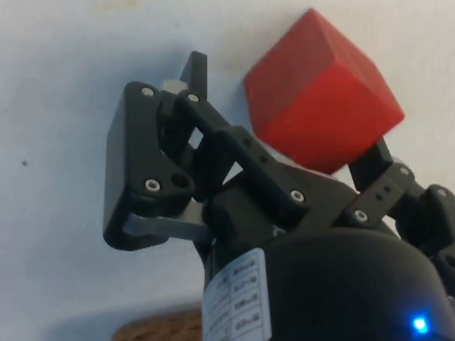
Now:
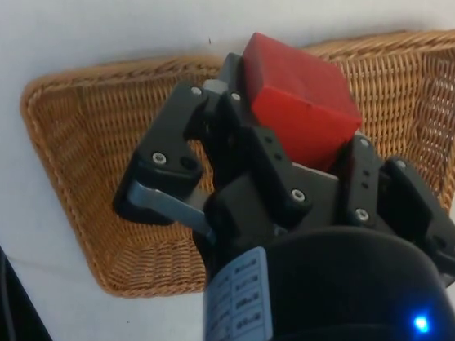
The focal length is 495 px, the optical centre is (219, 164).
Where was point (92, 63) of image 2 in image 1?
[135, 317]
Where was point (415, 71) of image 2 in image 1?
out of view
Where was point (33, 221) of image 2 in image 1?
out of view
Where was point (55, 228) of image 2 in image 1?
out of view
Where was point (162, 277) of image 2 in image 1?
out of view
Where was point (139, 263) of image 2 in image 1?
out of view
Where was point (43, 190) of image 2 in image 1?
out of view
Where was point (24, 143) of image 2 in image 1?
out of view
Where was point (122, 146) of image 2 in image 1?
out of view
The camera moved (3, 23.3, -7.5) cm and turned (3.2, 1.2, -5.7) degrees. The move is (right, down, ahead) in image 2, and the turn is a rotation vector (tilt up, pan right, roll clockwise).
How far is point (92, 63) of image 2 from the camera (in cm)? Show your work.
Same point in image 1: (135, 317)
Lens distortion: small
Corrected for the turn = (135, 317) rotated by (-3.2, -1.2, 5.7) degrees = (106, 339)
Disparity in y = 339 - 63 = 276 px
Pixels from centre = 339 - 164 = 175 px
Depth = (focal length * move down - pixels from centre * move ahead) / disparity = (495 * 23.3 - 175 * (-7.5)) / 276 = (11533.5 - (-1312.5)) / 276 = 12846 / 276 = 46.5 cm
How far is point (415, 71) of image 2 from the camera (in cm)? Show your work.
Same point in image 1: out of view, so can't triangulate
Depth ~ 46.7 cm
